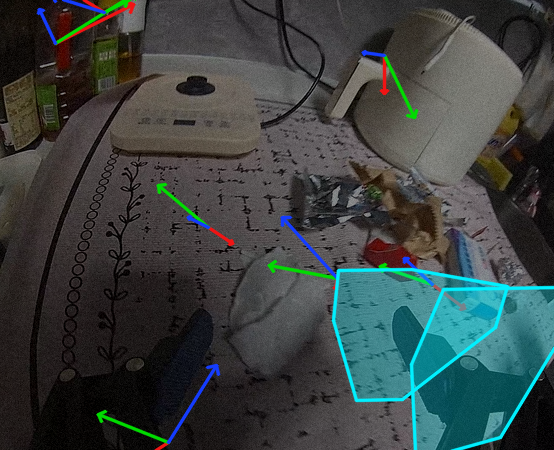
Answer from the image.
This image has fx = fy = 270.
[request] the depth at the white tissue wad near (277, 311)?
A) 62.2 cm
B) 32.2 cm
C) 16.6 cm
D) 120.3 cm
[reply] C
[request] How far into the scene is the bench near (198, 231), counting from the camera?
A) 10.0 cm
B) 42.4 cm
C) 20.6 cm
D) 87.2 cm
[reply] C
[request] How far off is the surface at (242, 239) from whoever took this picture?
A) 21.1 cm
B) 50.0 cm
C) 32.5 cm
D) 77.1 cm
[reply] A
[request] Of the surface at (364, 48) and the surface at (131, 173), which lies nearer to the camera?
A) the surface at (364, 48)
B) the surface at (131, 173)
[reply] B
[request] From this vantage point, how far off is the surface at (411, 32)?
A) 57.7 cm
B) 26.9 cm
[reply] B
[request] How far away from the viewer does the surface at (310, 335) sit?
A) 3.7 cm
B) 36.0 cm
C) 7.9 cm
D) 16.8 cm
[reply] D
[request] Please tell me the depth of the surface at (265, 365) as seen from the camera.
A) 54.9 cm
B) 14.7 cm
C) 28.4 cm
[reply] B
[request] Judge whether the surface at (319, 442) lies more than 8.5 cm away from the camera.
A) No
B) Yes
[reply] B
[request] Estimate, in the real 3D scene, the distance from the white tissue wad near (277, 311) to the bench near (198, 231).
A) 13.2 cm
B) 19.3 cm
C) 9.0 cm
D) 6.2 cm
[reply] C
